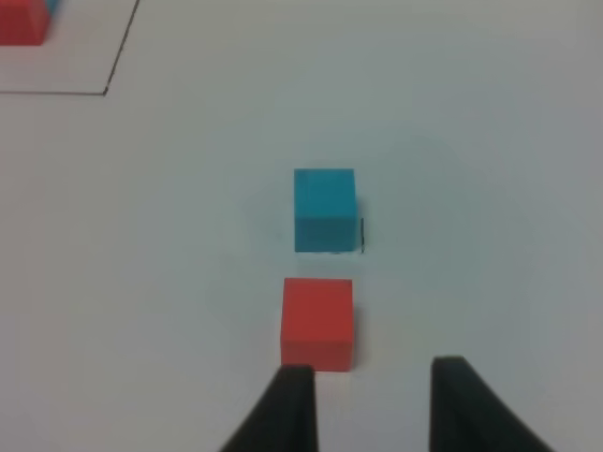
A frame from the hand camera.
| left or right from the jaws to the red cube at 318,321 | Left. |
| lateral correction for the blue cube at 323,208 | Left by 8 mm. |
| remaining stroke from fingertips to the blue cube at 323,208 | 290 mm. |
| remaining stroke from fingertips to the red cube at 318,321 | 220 mm. |
